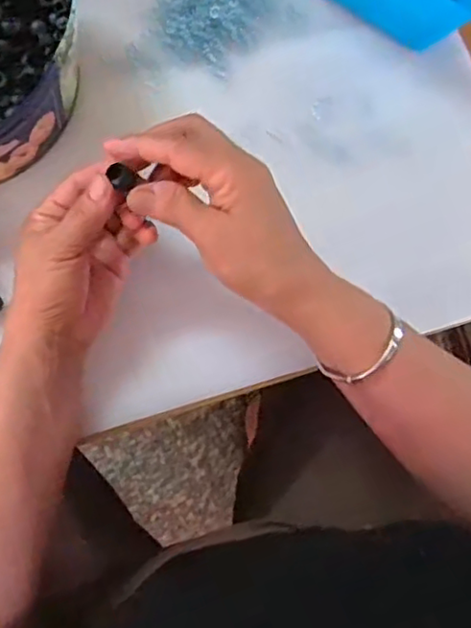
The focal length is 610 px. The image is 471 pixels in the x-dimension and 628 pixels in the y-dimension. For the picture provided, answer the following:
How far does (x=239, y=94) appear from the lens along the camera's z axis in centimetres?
47.8

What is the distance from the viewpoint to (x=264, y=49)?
481 mm

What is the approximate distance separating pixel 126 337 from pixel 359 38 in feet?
0.995

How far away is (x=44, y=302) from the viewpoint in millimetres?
356

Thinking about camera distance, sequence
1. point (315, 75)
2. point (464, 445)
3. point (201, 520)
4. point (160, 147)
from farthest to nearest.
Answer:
1. point (201, 520)
2. point (315, 75)
3. point (464, 445)
4. point (160, 147)

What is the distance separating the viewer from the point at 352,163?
0.496 m

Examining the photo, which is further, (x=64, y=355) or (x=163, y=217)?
(x=64, y=355)

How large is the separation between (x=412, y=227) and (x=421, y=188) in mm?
30

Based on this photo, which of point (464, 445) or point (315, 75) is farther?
point (315, 75)

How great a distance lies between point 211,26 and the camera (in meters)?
0.463

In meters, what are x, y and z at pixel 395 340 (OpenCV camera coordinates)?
(0.088, 0.015, 0.371)

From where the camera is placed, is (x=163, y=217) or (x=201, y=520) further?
(x=201, y=520)

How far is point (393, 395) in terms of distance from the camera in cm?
37.6

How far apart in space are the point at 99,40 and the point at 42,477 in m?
0.332

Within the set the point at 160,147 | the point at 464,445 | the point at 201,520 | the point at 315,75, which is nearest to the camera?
the point at 160,147

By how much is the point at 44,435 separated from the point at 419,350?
227 millimetres

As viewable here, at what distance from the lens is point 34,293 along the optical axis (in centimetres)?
35.5

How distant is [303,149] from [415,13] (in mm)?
122

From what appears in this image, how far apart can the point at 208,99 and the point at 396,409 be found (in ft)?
0.874

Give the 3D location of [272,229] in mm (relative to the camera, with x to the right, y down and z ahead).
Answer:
(18, -48, 350)

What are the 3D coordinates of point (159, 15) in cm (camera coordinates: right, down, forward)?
(-6.0, -23.0, 46.1)

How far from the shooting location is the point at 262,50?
0.481 meters

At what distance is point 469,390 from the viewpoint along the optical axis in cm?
38.1
